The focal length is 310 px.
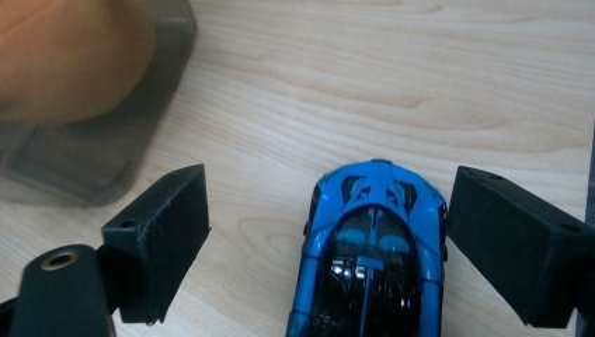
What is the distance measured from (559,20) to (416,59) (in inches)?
4.16

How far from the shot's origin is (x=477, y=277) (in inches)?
5.93

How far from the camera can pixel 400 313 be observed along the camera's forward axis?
0.405 feet

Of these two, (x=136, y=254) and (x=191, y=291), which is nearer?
(x=136, y=254)

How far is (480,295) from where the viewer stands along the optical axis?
14.7cm

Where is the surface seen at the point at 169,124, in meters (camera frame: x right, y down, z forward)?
(-0.099, -0.034, 0.235)

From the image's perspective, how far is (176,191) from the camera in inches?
3.06

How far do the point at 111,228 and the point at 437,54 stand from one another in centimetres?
23.5

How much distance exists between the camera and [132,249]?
0.06 meters

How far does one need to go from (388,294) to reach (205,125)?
0.555 feet

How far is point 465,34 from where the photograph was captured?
9.01 inches

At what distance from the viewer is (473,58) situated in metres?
0.22

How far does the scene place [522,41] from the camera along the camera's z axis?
21.6cm

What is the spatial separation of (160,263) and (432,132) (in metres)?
0.18

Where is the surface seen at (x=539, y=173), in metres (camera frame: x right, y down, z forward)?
(0.136, 0.003, 0.170)

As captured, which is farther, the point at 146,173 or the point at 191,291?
the point at 146,173

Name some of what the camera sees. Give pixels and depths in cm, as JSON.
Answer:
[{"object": "blue toy car", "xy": [372, 253], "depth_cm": 13.6}]

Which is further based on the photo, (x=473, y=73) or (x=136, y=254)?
(x=473, y=73)
